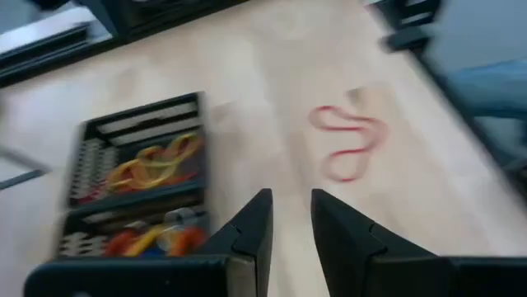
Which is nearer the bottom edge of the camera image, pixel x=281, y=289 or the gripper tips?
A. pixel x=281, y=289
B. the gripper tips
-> A
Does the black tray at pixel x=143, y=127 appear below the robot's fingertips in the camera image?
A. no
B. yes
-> A
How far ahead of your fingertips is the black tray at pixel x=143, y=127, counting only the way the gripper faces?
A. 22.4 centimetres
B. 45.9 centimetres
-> A
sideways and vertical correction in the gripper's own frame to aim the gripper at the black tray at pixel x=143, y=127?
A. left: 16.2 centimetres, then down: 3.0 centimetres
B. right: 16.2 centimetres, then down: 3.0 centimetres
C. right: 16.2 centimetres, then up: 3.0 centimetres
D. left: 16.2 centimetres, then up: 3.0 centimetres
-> A
